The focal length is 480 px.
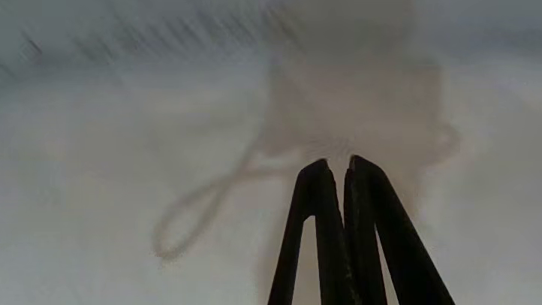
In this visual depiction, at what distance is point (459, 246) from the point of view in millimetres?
297

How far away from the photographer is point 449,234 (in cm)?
30.1

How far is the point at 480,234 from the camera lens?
0.294m

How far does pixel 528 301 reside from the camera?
278 mm
